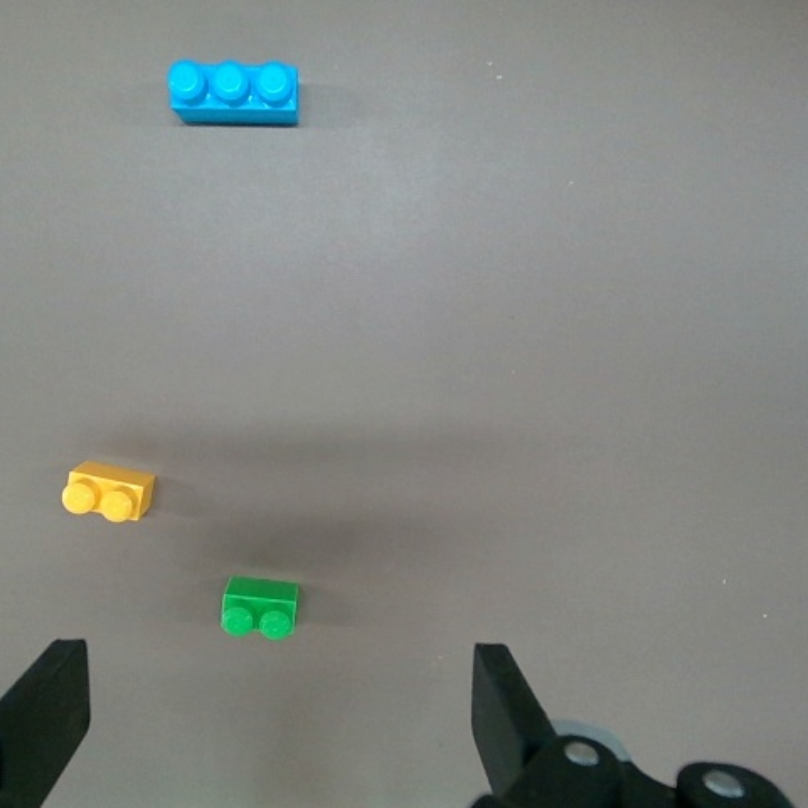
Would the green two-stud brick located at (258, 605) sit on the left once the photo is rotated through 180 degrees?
no
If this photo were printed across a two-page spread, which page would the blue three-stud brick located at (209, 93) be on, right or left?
left
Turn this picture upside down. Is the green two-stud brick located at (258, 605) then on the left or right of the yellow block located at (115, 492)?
left
